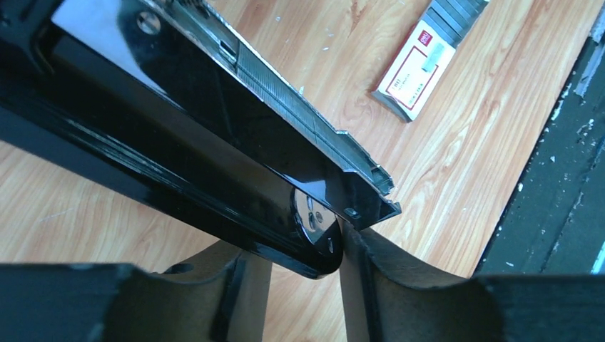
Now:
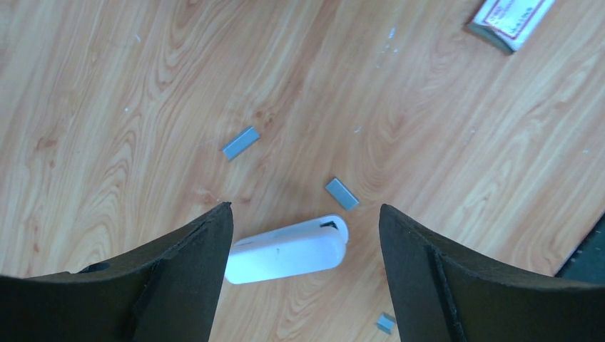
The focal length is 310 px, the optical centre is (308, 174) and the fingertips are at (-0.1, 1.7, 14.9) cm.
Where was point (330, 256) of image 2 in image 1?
out of view
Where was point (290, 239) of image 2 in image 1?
out of view
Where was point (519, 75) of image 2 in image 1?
[414, 141]
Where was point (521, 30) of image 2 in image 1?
[416, 103]
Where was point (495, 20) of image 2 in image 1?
[395, 91]
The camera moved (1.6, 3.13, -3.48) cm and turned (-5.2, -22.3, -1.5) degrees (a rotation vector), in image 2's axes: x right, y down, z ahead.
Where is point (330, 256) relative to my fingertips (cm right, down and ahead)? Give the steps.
Match in image 1: out of view, so can't triangulate
Estimated depth ≈ 22.3 cm
Right of the camera = (x - centre x) * depth / focal length = (330 - 308) * 22.3 / 310 = 1.6 cm
Down from the camera = (y - centre y) * depth / focal length = (256 - 174) * 22.3 / 310 = 5.9 cm
Offset = (right, down, depth) - fingertips = (1.6, 5.9, 22.3) - (-0.1, 1.7, 14.9) = (1.7, 4.2, 7.4) cm
Between the fingers? no
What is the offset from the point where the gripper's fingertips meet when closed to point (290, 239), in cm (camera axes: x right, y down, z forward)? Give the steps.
Match in image 1: out of view, so can't triangulate
Estimated depth ≈ 23.4 cm
Right of the camera = (x - centre x) * depth / focal length = (290 - 308) * 23.4 / 310 = -1.4 cm
Down from the camera = (y - centre y) * depth / focal length = (239 - 174) * 23.4 / 310 = 4.9 cm
Offset = (right, down, depth) - fingertips = (-1.4, 4.9, 23.4) - (-0.1, 1.7, 14.9) = (-1.3, 3.2, 8.5) cm
Between the fingers? no
